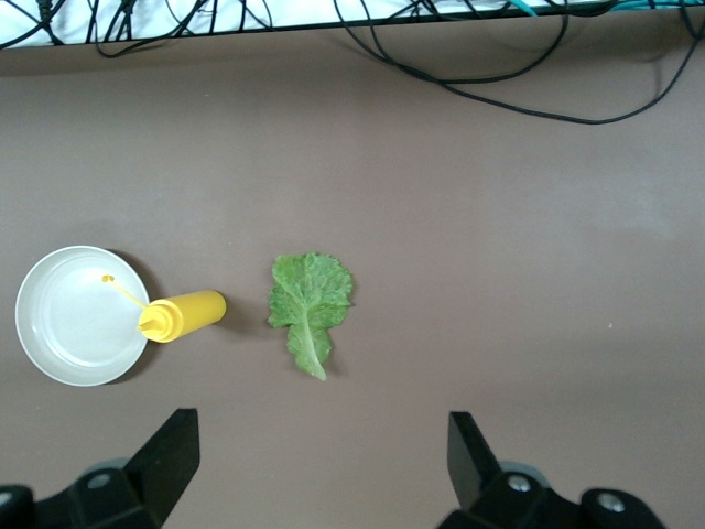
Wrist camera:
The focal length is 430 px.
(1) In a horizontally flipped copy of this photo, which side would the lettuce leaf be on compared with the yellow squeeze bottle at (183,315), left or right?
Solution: left
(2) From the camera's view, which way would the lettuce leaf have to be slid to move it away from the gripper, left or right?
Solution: left
